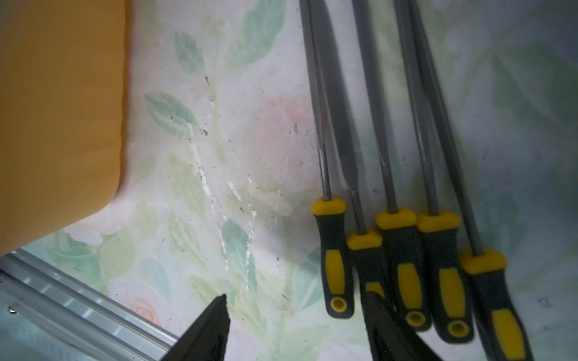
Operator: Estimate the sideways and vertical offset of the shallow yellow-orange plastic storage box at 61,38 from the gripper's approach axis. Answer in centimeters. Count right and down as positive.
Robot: -9.3, -10.1
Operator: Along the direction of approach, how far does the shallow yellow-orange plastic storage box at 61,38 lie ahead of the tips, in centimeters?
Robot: 3.4
